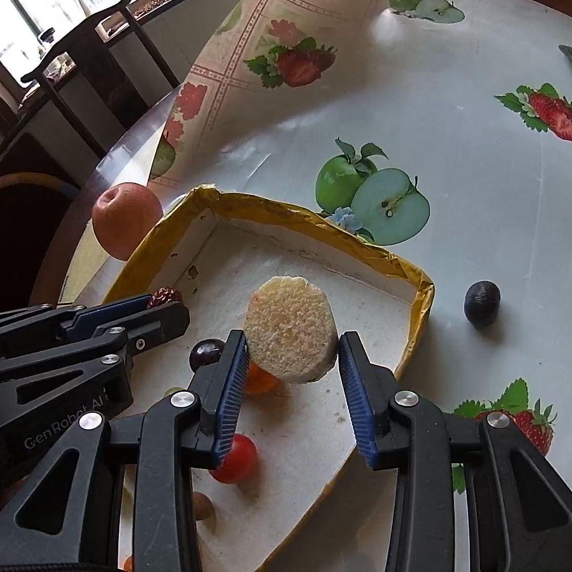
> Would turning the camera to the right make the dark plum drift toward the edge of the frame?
No
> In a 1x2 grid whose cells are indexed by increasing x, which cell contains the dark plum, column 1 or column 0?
Column 1
